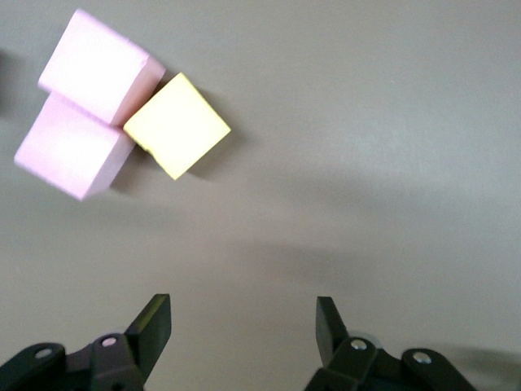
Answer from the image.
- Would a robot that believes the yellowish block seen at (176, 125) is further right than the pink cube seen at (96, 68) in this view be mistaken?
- no
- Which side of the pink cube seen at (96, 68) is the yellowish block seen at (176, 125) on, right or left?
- right
